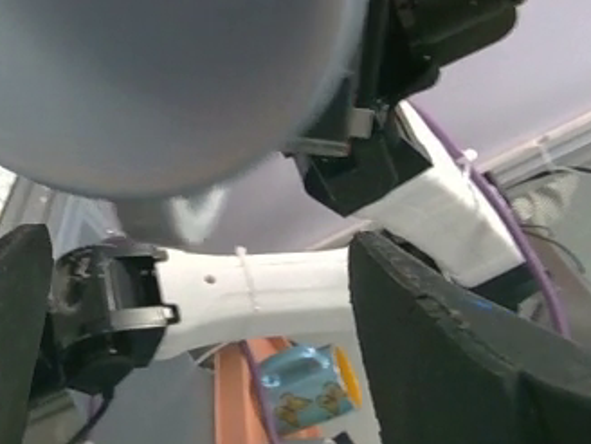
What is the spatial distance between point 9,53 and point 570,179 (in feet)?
2.500

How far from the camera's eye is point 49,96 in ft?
0.378

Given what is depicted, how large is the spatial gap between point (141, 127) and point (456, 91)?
66.9 centimetres

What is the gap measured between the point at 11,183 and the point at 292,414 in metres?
0.452

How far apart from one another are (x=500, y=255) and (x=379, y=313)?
40.1 cm

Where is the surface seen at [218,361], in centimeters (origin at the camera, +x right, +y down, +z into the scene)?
(-9.6, 17.1, 88.3)

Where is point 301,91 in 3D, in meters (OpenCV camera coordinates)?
(0.001, -0.018, 0.096)

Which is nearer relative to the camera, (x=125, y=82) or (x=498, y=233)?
(x=125, y=82)

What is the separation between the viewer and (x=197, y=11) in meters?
0.119

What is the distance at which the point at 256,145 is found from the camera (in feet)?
0.332

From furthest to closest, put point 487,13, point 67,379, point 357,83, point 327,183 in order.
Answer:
point 67,379, point 327,183, point 487,13, point 357,83

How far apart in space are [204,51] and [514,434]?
0.074 m

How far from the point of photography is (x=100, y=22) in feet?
0.396

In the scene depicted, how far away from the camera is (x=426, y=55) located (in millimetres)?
312

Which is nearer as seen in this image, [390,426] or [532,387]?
[532,387]

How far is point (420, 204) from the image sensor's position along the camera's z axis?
0.417 meters

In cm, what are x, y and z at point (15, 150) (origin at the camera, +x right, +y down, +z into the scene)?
(-4.6, -1.2, 11.1)

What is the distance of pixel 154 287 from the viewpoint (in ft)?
1.554

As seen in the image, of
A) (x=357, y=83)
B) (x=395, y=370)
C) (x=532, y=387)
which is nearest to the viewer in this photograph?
(x=532, y=387)

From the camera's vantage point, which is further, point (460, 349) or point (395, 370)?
point (395, 370)

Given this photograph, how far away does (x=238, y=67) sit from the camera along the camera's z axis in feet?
0.361

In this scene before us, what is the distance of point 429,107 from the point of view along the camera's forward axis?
0.751 metres

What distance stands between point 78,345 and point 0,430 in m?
0.344
